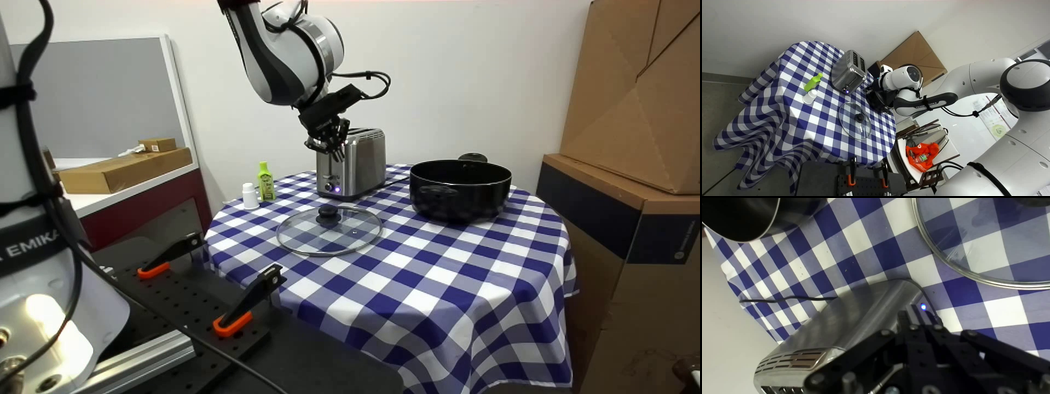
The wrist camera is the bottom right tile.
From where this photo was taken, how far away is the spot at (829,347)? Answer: About 7.9in from the camera.
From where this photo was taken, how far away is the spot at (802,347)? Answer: About 9.3in from the camera.
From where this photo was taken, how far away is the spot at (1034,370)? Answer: About 3.8in from the camera.
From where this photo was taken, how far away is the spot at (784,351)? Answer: About 10.0in from the camera.
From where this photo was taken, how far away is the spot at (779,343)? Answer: About 24.3in from the camera.
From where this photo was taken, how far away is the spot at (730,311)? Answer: About 26.9in from the camera.
